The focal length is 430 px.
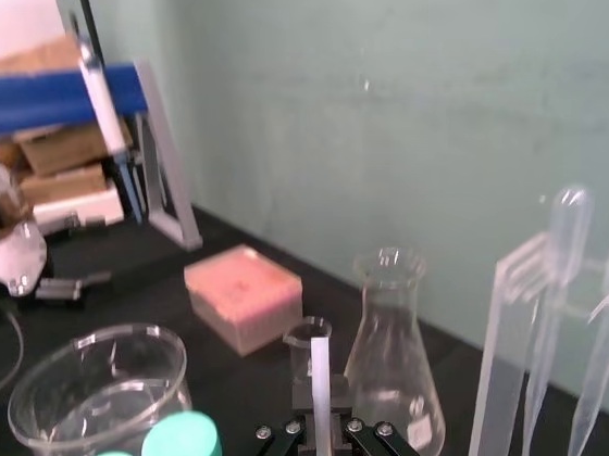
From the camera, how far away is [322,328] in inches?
15.07

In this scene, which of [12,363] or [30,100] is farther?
[30,100]

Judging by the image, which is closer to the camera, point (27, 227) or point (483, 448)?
point (483, 448)

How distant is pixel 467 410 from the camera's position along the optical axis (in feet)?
1.136

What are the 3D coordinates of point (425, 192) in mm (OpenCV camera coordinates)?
(206, -60, 734)

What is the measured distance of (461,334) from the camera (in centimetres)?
77.9

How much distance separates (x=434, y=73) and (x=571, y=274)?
53.8cm

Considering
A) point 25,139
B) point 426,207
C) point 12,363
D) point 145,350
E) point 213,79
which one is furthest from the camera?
point 25,139

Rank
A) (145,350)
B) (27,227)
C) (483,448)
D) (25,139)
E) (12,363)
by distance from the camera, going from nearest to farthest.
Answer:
(483,448) → (145,350) → (27,227) → (12,363) → (25,139)

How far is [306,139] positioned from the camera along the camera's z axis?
94.1 cm

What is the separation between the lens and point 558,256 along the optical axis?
7.19 inches

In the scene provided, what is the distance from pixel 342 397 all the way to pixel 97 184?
67.15 inches

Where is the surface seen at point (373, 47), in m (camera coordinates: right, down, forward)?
(0.115, -0.302, 0.721)

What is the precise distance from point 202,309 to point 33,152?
57.80 inches

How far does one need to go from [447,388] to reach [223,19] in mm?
980

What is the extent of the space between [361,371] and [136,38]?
1.552 metres

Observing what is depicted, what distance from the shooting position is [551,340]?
200 millimetres

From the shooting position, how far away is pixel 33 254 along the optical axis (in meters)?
0.368

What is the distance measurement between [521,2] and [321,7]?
0.365 meters

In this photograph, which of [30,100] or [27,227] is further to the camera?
[30,100]

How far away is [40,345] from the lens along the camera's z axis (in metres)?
0.463

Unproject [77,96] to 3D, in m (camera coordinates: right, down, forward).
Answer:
(-0.296, -0.172, 0.551)

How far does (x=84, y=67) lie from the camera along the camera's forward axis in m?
0.535
